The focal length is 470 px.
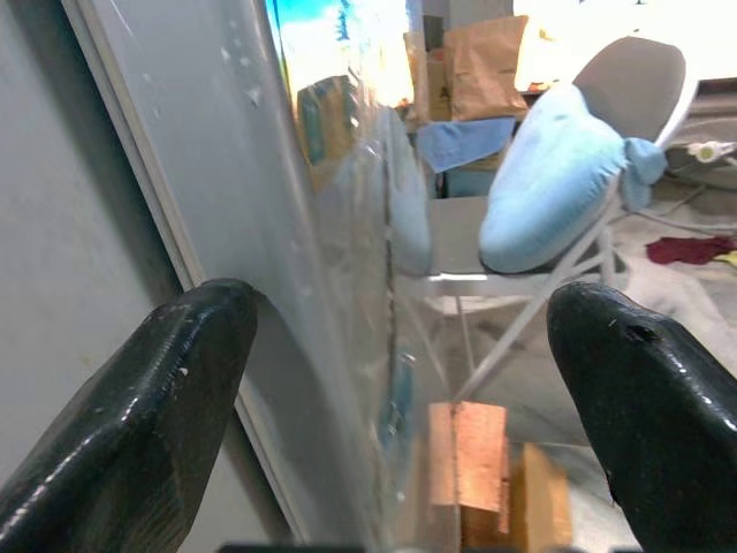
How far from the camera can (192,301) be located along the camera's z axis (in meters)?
0.080

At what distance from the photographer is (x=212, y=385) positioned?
77 mm

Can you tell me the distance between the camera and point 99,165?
95 millimetres

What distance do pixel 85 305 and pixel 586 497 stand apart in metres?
0.971

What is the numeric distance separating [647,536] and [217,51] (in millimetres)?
103

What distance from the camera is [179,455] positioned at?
66mm

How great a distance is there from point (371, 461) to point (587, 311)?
0.266 feet

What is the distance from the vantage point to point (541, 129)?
0.877 metres

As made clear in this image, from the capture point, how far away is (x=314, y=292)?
3.92 inches

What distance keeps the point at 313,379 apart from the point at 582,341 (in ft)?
0.195

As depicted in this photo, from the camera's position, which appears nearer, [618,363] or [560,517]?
[618,363]

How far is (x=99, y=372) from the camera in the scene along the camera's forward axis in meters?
0.065

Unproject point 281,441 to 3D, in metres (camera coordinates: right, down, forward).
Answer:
(-0.024, 0.043, 0.124)

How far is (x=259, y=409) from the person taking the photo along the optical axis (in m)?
0.116

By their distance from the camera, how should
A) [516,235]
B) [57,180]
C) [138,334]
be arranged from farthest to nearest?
[516,235] > [57,180] > [138,334]

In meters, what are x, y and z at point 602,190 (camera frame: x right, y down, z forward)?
(0.345, -0.130, 0.692)

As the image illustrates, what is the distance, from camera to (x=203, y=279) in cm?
10.0

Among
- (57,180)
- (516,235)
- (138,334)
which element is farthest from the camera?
(516,235)

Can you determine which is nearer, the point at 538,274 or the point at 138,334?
the point at 138,334

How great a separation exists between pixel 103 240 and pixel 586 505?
0.972 m

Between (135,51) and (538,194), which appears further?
(538,194)

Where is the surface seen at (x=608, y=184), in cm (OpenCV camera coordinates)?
(35.2, -13.8, 69.0)

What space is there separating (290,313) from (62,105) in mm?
60
